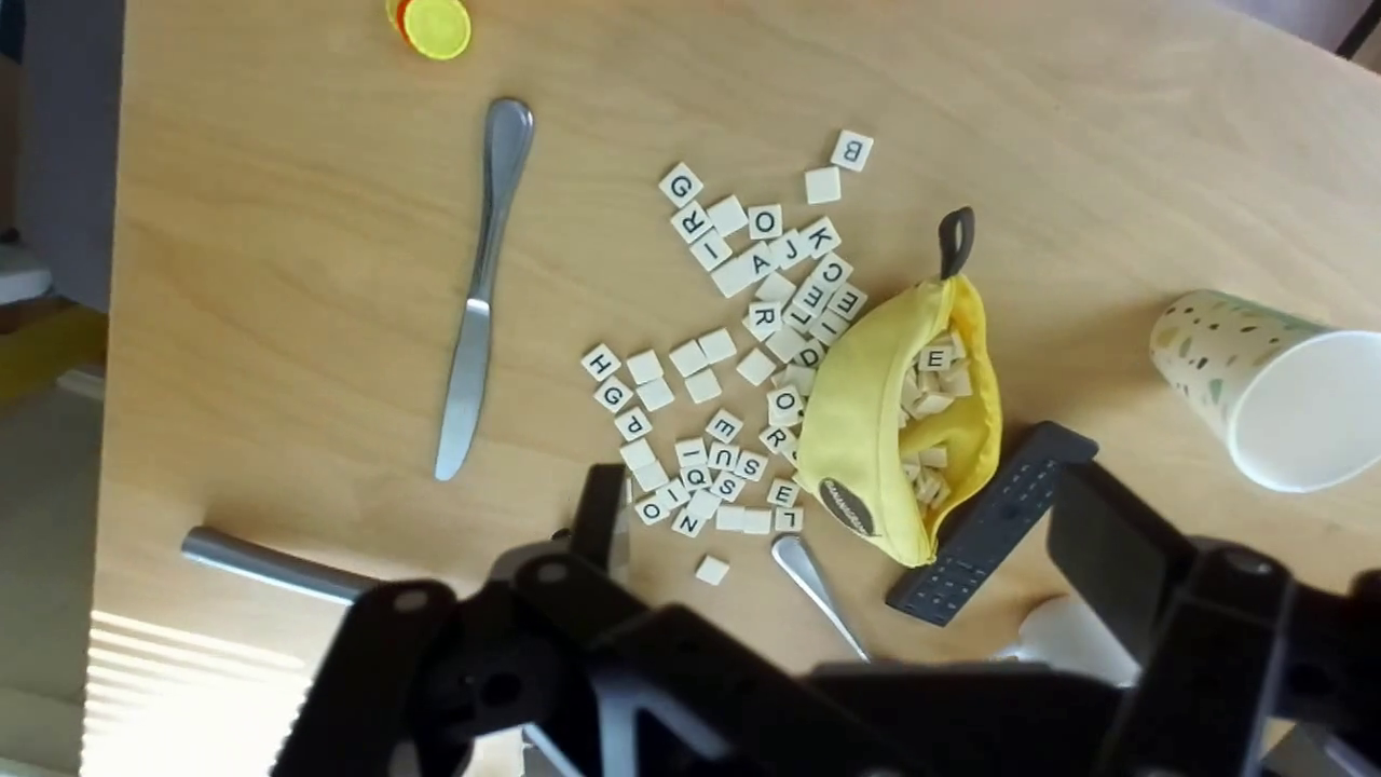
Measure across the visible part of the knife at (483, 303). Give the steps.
True size ≈ 23.9 cm
Opposite edges: (459, 469), (513, 99)
Size in the image = √((513 - 459)² + (469 - 99)²) = 374 px
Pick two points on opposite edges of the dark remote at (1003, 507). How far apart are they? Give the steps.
True size ≈ 17.0 cm
Opposite edges: (909, 615), (1071, 430)
Size in the image = √((1071 - 909)² + (615 - 430)²) = 246 px
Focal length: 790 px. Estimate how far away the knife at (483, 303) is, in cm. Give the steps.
Depth = focal length · true size / size in the image = 790 · 23.9 / 374 = 50.5 cm
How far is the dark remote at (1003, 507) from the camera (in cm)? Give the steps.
Depth = focal length · true size / size in the image = 790 · 17.0 / 246 = 54.6 cm
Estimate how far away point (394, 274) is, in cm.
47.7
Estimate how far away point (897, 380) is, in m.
0.446
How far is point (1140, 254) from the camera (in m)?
0.465
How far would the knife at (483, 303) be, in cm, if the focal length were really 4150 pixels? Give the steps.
Depth = focal length · true size / size in the image = 4150 · 23.9 / 374 = 265.2 cm
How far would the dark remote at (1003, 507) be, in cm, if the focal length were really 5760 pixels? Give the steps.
Depth = focal length · true size / size in the image = 5760 · 17.0 / 246 = 398.0 cm
